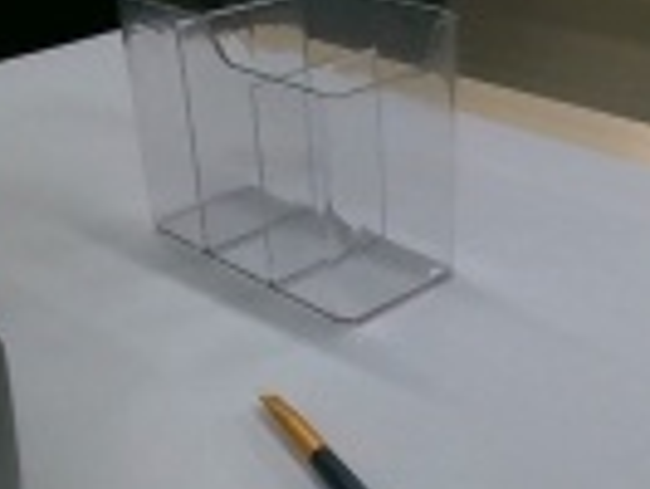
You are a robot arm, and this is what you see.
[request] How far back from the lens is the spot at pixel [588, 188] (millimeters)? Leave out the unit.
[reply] 470
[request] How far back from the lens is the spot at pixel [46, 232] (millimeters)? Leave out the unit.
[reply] 462
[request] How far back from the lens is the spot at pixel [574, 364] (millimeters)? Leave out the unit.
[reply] 346
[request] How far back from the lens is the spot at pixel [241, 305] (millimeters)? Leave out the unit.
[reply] 397
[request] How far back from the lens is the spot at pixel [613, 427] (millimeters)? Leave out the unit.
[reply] 313
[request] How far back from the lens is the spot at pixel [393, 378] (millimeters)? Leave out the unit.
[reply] 346
